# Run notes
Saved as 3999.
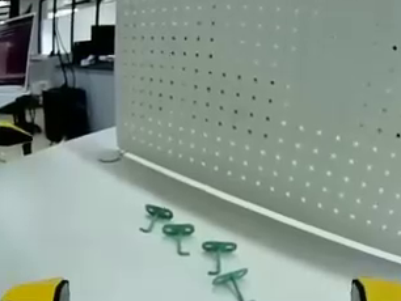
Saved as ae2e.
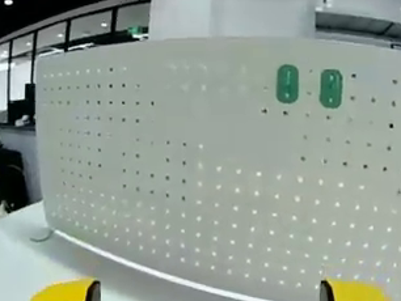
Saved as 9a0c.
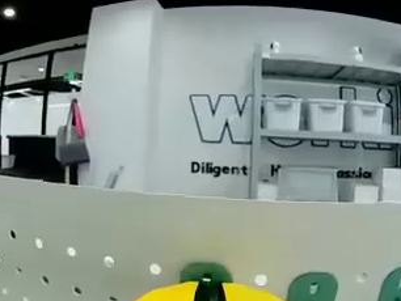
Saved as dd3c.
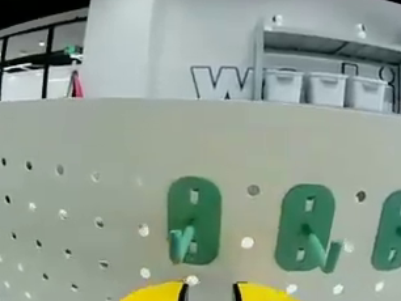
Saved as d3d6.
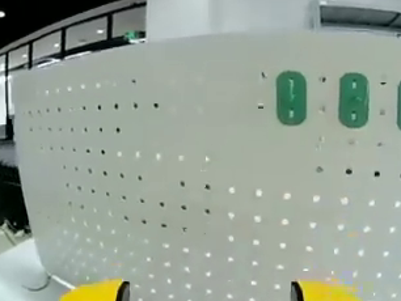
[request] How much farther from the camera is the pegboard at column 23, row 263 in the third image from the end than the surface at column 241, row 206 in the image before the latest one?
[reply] 2 cm.
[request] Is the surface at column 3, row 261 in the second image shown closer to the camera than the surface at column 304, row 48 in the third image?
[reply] Yes.
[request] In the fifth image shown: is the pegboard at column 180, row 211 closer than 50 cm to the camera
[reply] Yes.
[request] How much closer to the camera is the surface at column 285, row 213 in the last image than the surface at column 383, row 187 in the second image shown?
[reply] 4 cm.
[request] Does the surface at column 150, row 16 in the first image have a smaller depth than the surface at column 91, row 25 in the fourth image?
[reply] Yes.
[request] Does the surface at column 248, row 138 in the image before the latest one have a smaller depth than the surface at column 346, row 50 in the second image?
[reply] Yes.
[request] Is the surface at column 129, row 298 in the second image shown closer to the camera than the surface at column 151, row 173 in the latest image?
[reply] No.
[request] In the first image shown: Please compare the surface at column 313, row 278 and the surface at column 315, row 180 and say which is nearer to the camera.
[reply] The surface at column 313, row 278.
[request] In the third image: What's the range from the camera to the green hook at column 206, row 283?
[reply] Approximately 12 cm.
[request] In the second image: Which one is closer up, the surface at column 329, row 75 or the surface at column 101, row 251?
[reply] The surface at column 329, row 75.
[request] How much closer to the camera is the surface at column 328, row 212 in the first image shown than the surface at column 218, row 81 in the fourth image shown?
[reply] 215 cm.
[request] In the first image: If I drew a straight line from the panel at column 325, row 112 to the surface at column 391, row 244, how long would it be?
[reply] Approximately 21 cm.
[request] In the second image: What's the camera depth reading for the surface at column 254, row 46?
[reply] Approximately 31 cm.
